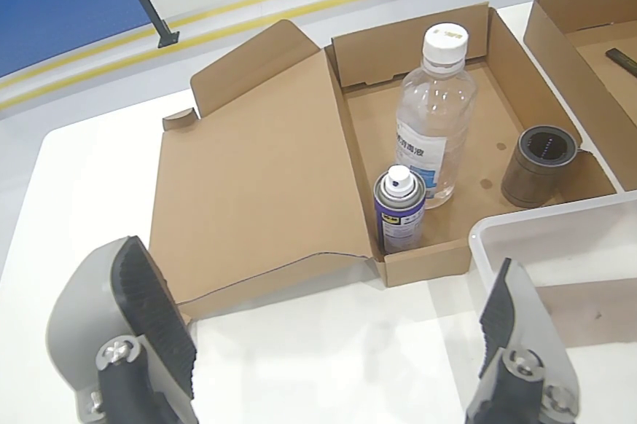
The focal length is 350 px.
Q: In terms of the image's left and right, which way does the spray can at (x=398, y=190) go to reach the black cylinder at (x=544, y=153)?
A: right
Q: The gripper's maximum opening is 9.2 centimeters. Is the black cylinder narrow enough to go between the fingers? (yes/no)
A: yes
